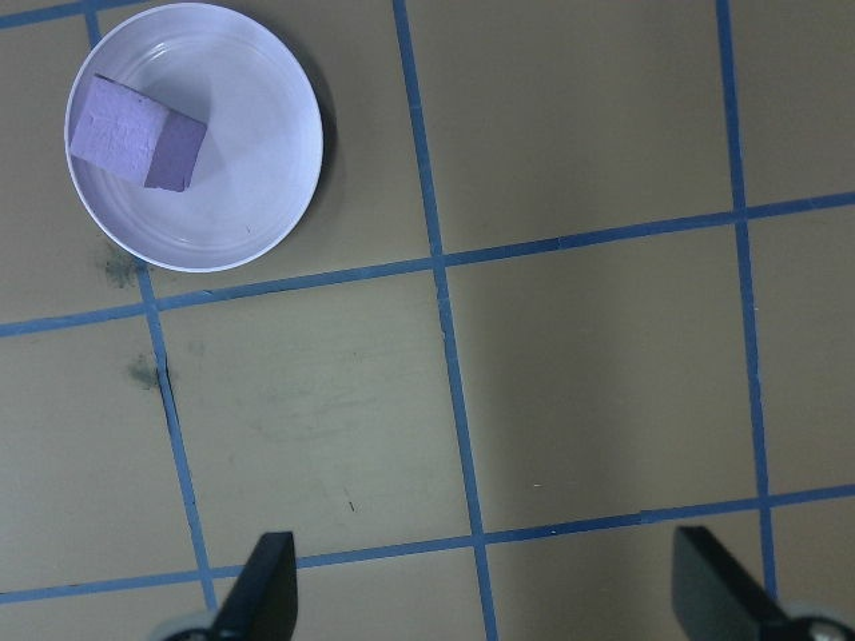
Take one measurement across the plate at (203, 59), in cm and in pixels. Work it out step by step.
True size ~ 19.7 cm
Edges: (69, 168), (317, 107)
Size in pixels = sqrt((317 - 69)**2 + (168 - 107)**2) = 255 px
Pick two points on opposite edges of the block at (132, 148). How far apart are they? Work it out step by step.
True size ~ 5.9 cm
Edges: (119, 177), (155, 101)
Size in pixels = sqrt((155 - 119)**2 + (177 - 101)**2) = 84 px
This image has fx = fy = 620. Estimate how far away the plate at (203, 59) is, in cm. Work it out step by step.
Distance = focal length * true size / size in pixels = 620 * 19.7 / 255 = 47.9 cm
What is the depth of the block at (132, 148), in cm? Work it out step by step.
Distance = focal length * true size / size in pixels = 620 * 5.9 / 84 = 43.5 cm
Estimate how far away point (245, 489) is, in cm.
52.8
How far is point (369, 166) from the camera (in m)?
0.49
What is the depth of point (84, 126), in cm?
42.9
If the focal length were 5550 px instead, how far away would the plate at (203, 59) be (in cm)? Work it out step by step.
Distance = focal length * true size / size in pixels = 5550 * 19.7 / 255 = 428.8 cm
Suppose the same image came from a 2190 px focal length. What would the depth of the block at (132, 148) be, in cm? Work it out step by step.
Distance = focal length * true size / size in pixels = 2190 * 5.9 / 84 = 153.8 cm
